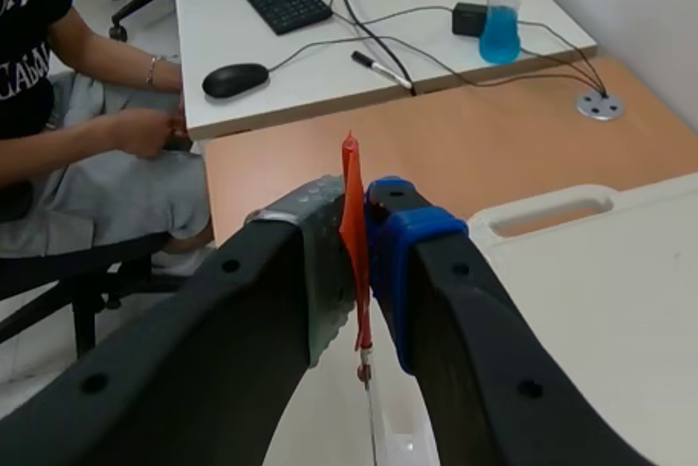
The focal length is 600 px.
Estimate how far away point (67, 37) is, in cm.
111.9
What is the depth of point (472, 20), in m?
1.017
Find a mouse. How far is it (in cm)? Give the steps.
Location: (231, 81)
Edge pixels: (203, 90), (266, 69)
Span in pixels = √((266 - 203)² + (90 - 69)²) = 66 px
True span ≈ 10.2 cm
Distance = focal length × true span / span in pixels = 600 × 10.2 / 66 = 92.7 cm
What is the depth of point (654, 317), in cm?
41.1
